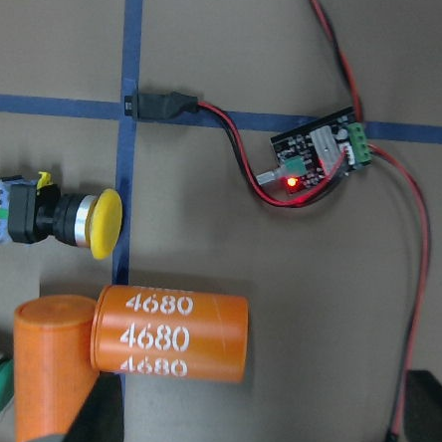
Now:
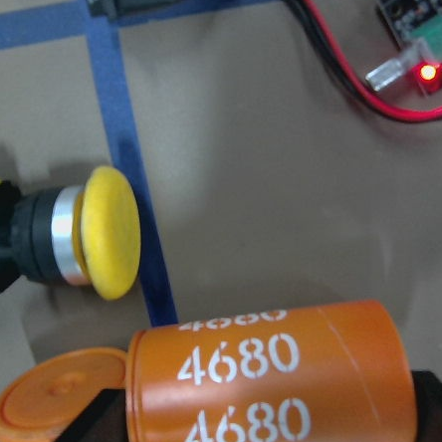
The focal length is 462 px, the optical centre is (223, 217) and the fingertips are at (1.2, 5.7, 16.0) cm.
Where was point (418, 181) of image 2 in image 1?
[279, 242]
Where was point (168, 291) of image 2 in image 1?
[129, 267]
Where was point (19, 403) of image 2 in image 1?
[30, 310]
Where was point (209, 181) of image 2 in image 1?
[166, 212]
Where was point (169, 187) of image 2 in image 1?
[143, 209]
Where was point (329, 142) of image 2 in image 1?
[234, 207]
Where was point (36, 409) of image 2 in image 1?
[40, 314]
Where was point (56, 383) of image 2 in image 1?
[53, 306]
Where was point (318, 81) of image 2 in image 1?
[235, 173]
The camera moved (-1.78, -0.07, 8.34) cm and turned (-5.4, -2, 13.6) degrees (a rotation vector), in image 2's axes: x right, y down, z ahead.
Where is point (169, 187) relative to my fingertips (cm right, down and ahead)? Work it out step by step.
Match in image 1: (143, 209)
Lens distortion: small
With the camera's turn undone = (143, 209) rotated by (5.4, 2, -13.6) degrees = (154, 183)
Disparity in x = 154 - 169 = -15 px
Pixels from centre = 154 - 223 = -69 px
Depth = (focal length * move right - pixels from centre * move ahead) / disparity = (462 * (-1.78) - (-69) * 8.34) / (-15) = (-822.36 - (-575.46)) / (-15) = -246.9 / (-15) = 16.5 cm
Right of the camera = (x - centre x) * depth / focal length = (169 - 223) * 16.5 / 462 = -1.9 cm
Down from the camera = (y - centre y) * depth / focal length = (187 - 217) * 16.5 / 462 = -1.1 cm
Offset = (right, down, depth) - fingertips = (-1.9, -1.1, 16.5) - (1.2, 5.7, 16.0) = (-3.1, -6.8, 0.5) cm
Would closing now pinch that exact spot? no
